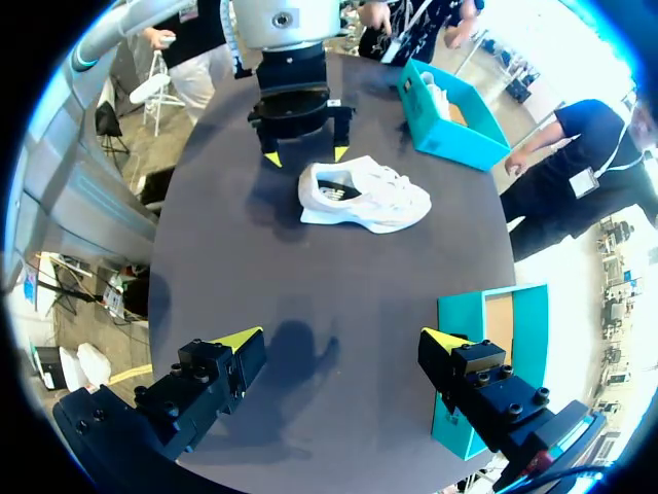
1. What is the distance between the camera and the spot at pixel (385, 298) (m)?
approximately 0.424 metres
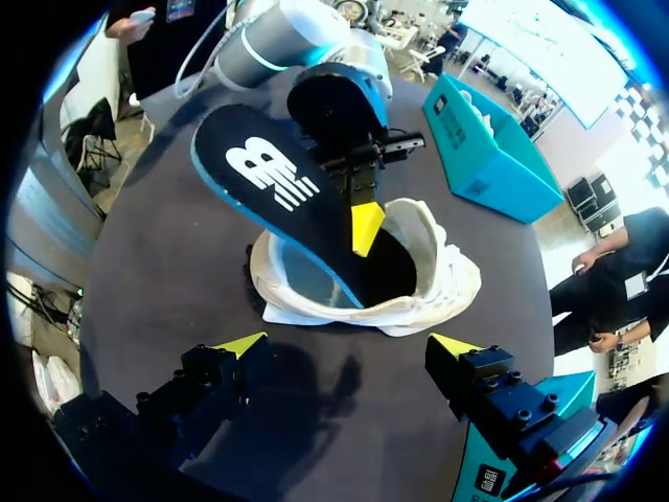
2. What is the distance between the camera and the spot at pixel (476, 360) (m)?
approximately 0.064 metres
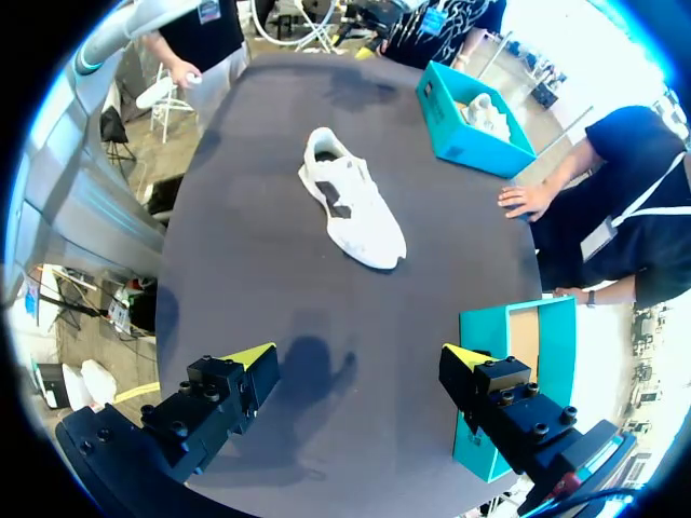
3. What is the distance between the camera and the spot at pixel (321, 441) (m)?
approximately 0.332 metres
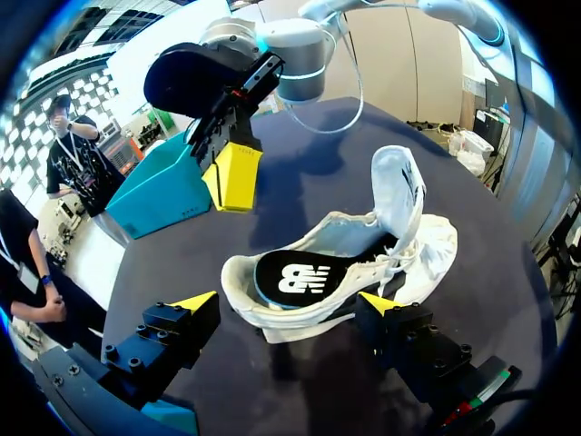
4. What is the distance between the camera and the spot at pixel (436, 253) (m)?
approximately 0.152 metres
